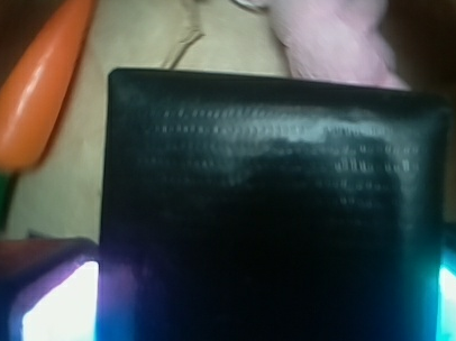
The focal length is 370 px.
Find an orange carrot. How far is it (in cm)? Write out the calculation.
Position in the image: (17, 125)
Edge pixels: (17, 63), (68, 84)
Size in pixels = √((68 − 17)² + (84 − 63)²) = 55 px
Physical size ≈ 2.4 cm
Depth = focal length × physical size / size in pixels = 370 × 2.4 / 55 = 16.1 cm
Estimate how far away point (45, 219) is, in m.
0.183
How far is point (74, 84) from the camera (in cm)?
18.5
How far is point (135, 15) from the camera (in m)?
0.184
